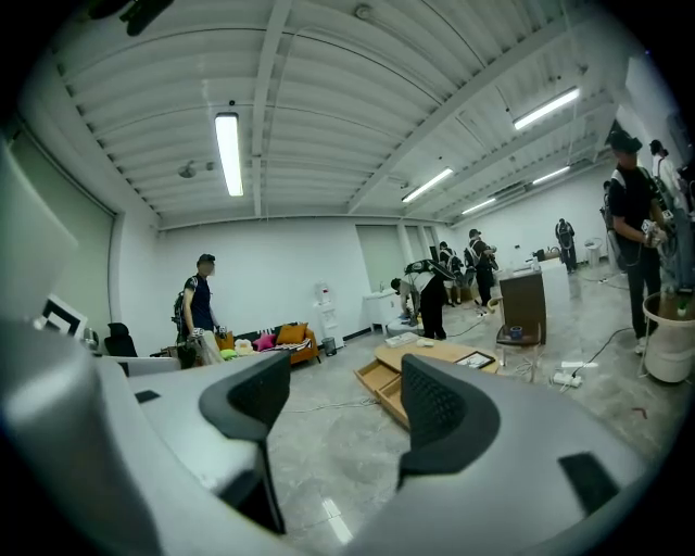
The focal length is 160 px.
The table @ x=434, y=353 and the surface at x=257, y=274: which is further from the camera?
The surface at x=257, y=274.

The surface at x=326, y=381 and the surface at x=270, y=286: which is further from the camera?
The surface at x=270, y=286.

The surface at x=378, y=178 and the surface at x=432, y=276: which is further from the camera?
The surface at x=378, y=178.

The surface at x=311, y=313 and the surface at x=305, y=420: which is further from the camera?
The surface at x=311, y=313.

